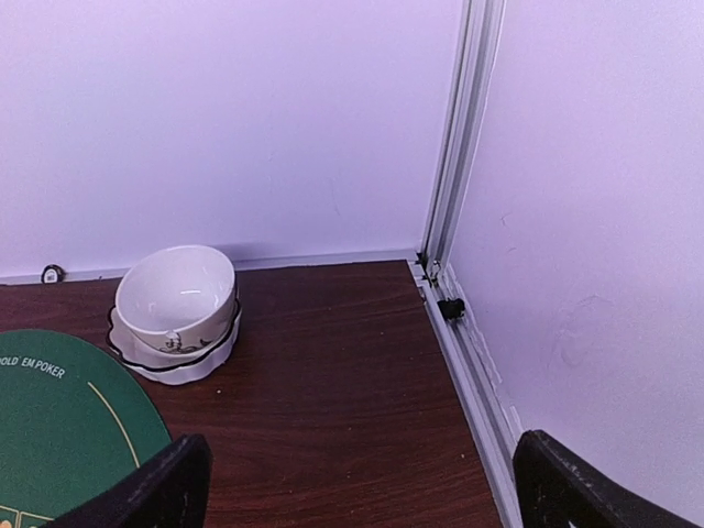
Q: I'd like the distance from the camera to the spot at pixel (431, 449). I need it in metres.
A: around 0.288 metres
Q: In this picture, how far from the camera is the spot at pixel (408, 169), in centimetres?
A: around 42.8 centimetres
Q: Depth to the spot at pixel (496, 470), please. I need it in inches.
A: around 10.8 inches
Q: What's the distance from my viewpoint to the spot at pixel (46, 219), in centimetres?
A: around 36.7 centimetres
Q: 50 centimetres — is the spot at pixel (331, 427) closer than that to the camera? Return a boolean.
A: true
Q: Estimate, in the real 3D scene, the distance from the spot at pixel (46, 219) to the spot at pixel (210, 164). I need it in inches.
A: around 9.8 inches
